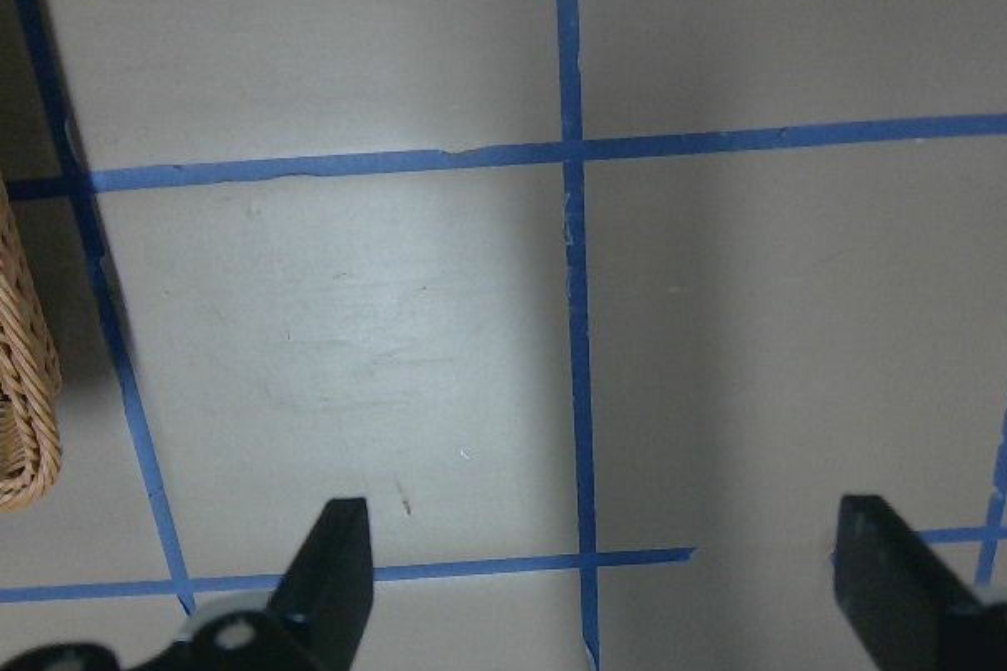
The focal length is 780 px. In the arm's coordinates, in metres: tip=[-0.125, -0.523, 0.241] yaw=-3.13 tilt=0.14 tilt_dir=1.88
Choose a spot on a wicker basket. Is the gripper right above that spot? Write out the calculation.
Wicker basket: at (30, 458)
Where the gripper would land: (558, 239)
Error right in the picture ≈ -0.239 m
Error up in the picture ≈ -0.076 m
Picture right, in the arm's axes = (cos(yaw), sin(yaw)) = (cos(-3.13), sin(-3.13)) = (-1.000, -0.012)
Picture up, in the arm's axes = (-sin(yaw), cos(yaw)) = (0.012, -1.000)
Move = error right * picture right + error up * picture up = -0.239 * (-1.000, -0.012) + (-0.076) * (0.012, -1.000) = (0.238, 0.079) m
New position = tip + move = (-0.125, -0.523) + (0.238, 0.079) = (0.113, -0.444) m
Length of the move = sqrt(0.238^2 + 0.079^2) = 0.251 m
Lined up (within 0.02 m)? 0.251 >= 0.02, so no
